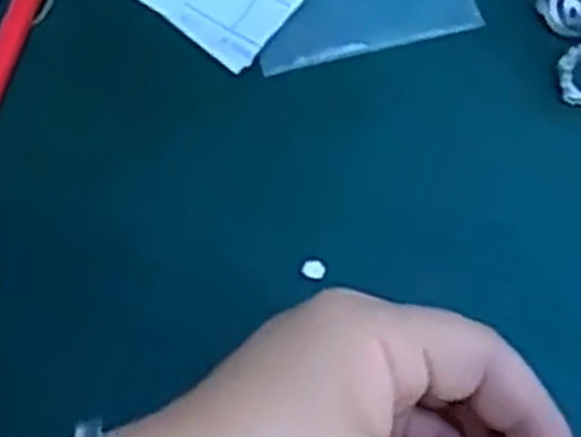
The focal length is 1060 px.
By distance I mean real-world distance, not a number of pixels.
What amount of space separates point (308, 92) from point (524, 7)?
83mm

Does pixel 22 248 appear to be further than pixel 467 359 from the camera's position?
Yes

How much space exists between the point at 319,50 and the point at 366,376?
5.84 inches

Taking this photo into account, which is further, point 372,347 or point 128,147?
point 128,147

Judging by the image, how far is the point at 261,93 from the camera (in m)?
0.37

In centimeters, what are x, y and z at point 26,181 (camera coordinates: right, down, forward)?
(-8.9, -1.2, 35.7)

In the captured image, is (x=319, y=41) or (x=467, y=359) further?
(x=319, y=41)

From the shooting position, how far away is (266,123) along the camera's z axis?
0.37m

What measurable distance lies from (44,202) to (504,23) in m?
0.17

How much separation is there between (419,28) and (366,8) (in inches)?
0.79

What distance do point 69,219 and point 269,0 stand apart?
10.4cm

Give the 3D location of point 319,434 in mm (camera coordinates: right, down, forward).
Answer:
(7, 49, 243)

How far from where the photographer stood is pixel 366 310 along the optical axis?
0.26m

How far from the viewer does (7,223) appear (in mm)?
352

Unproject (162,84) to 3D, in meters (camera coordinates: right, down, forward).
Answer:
(-0.045, -0.047, 0.370)

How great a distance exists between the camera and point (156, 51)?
1.223 feet

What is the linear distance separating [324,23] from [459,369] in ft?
0.50

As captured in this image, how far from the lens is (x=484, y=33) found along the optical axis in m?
0.37

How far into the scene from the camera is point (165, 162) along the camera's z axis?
365 mm

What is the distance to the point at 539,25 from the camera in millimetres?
372

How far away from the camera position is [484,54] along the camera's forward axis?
369mm
